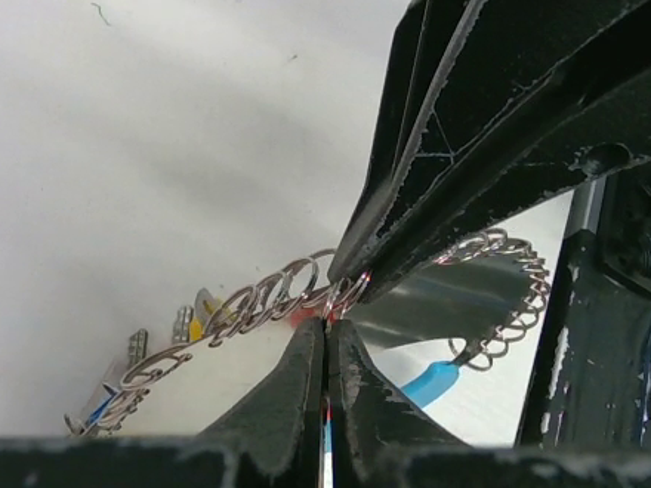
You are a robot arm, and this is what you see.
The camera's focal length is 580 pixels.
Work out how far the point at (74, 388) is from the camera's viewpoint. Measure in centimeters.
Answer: Around 24.0cm
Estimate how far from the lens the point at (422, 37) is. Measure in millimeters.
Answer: Around 140mm
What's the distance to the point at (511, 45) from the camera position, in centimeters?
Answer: Around 9.5cm
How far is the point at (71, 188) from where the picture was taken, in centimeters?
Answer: Around 27.6cm
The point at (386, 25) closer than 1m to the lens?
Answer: Yes
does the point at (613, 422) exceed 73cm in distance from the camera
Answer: No
